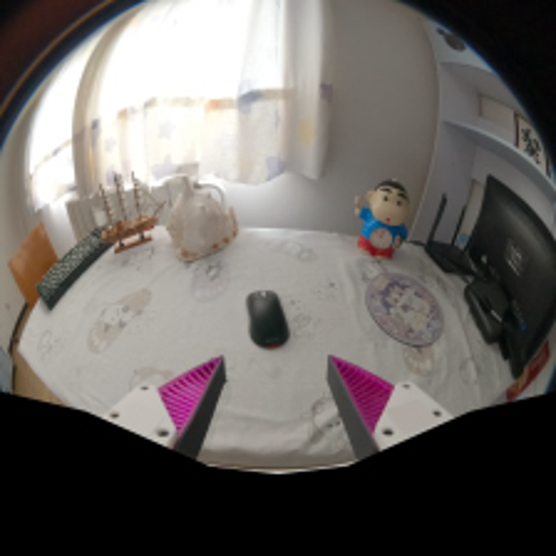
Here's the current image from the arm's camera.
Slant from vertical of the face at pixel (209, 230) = 3°
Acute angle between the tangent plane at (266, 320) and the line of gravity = 83°
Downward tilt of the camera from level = 42°
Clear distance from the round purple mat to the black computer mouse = 18.9 centimetres
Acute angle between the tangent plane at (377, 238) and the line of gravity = 0°
